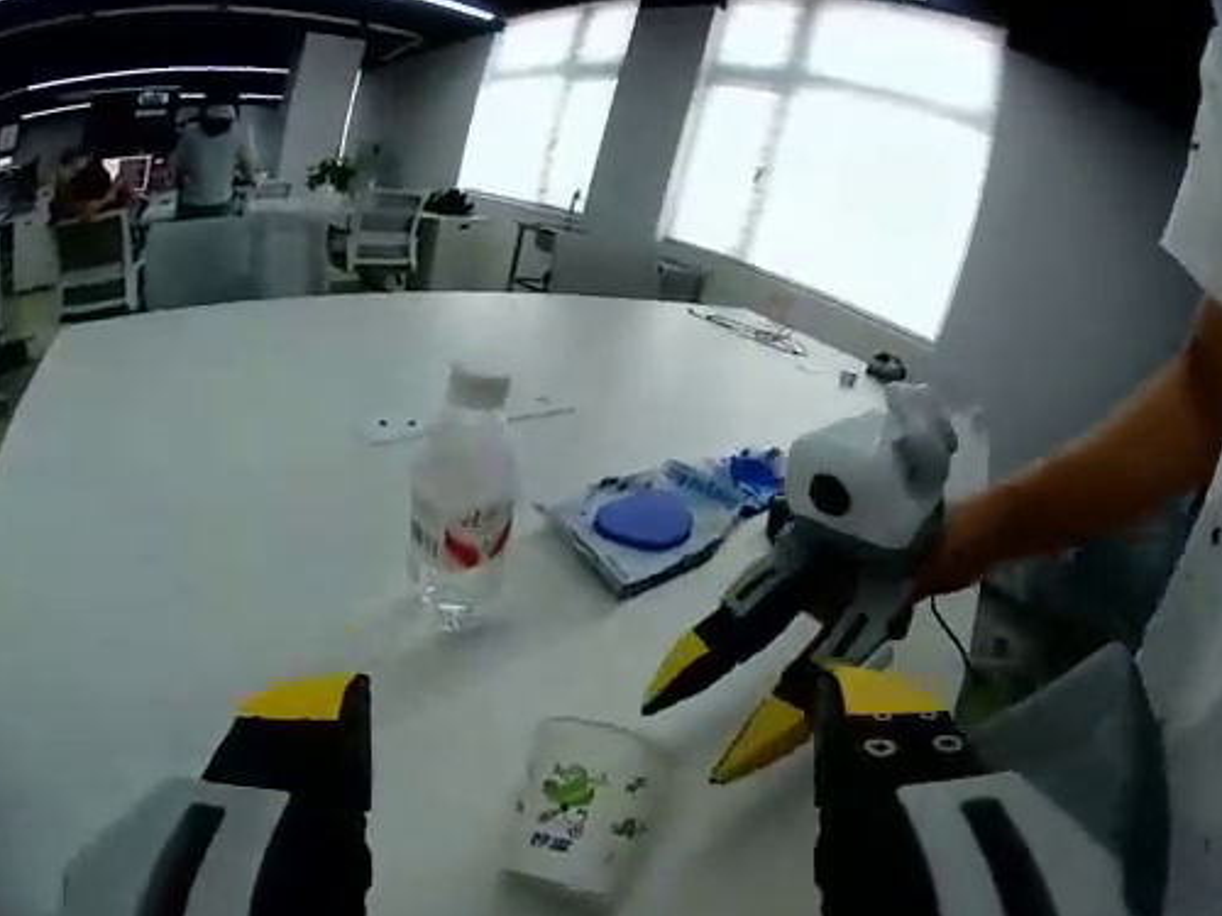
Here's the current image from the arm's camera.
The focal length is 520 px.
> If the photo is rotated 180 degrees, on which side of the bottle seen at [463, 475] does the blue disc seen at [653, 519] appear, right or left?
left
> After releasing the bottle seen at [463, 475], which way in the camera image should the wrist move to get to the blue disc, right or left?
right
